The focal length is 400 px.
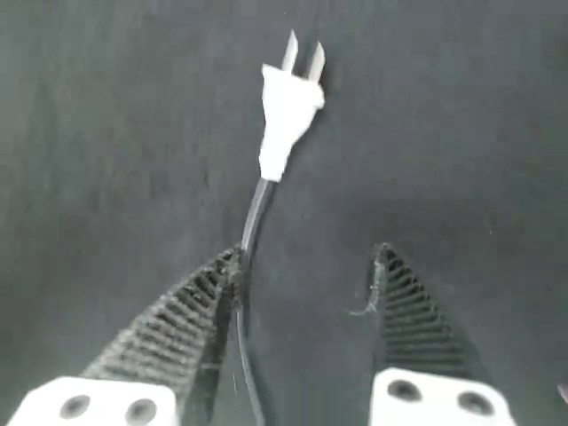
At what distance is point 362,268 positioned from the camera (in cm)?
18.8

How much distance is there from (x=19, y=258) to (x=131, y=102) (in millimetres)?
95

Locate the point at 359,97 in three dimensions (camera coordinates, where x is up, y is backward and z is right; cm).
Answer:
(4.9, -17.8, 3.6)

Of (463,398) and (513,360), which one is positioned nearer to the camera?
(463,398)

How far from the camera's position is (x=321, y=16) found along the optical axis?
175 millimetres

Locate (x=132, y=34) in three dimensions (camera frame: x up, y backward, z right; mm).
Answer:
(77, -180, -65)

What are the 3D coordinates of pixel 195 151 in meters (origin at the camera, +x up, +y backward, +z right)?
(0.026, -0.185, -0.038)

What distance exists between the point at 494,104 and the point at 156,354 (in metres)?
0.167

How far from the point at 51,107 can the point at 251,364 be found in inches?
6.02

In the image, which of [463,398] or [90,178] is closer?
[463,398]

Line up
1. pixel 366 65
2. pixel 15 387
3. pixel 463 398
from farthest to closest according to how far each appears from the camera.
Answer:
pixel 15 387, pixel 366 65, pixel 463 398

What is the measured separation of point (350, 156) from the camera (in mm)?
181

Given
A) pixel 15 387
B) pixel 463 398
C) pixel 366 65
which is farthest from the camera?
pixel 15 387

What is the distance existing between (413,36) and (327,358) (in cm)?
15.1

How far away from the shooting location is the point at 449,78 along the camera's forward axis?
17.5 centimetres

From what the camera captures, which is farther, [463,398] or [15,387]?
[15,387]

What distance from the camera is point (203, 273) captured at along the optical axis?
0.115 m

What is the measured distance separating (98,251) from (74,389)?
128mm

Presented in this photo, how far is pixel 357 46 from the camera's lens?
175mm

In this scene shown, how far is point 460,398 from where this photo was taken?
75mm

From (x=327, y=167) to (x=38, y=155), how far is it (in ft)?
0.441

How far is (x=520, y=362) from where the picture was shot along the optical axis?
190 millimetres

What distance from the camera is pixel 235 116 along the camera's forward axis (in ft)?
0.596
